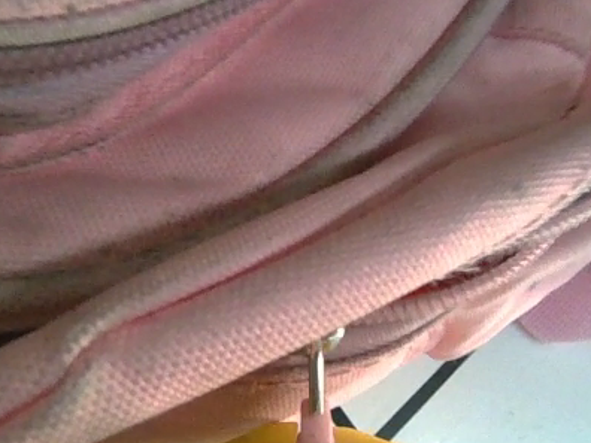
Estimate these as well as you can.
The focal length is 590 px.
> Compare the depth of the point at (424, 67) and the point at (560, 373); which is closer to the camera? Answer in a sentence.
The point at (424, 67) is in front.
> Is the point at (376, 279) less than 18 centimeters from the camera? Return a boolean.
true
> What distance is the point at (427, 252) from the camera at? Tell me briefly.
Roughly 7.8 centimeters.
